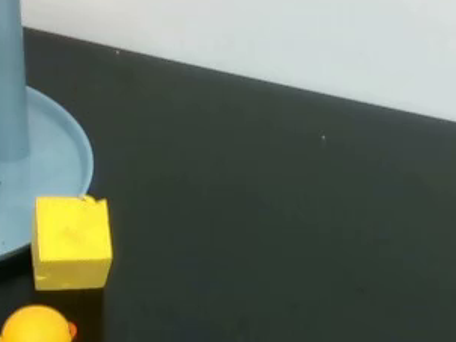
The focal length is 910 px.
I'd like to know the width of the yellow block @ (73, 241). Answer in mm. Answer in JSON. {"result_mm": 32}
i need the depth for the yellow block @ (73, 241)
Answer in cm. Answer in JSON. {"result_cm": 38.6}
